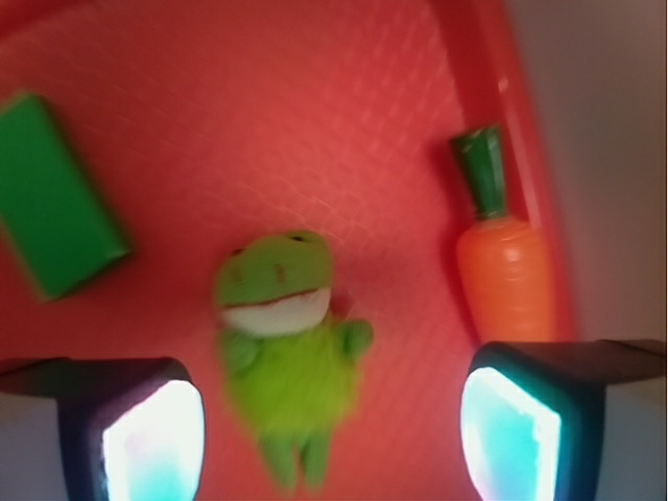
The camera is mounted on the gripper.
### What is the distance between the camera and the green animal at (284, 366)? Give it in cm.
11.5cm

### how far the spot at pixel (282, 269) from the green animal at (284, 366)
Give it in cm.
3.3cm

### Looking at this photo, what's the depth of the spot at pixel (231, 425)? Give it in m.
0.140m

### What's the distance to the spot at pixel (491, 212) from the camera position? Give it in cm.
14.1cm

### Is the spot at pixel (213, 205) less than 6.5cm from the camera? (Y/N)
N

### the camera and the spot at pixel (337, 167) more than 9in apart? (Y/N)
N

